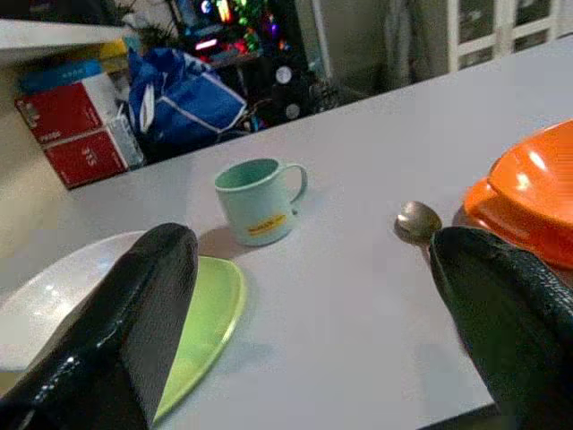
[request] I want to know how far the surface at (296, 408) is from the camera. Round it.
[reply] 23 centimeters
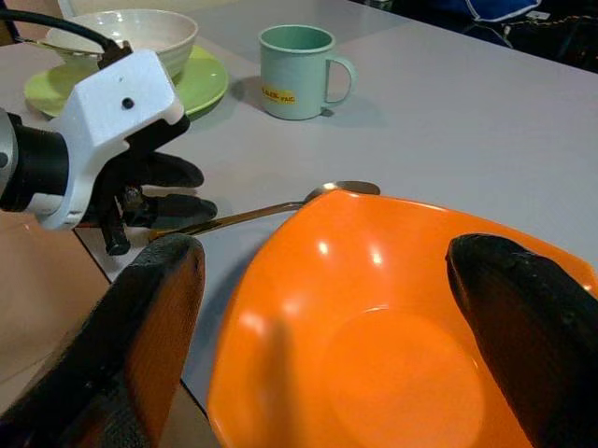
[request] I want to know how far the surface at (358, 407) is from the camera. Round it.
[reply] 19 centimeters
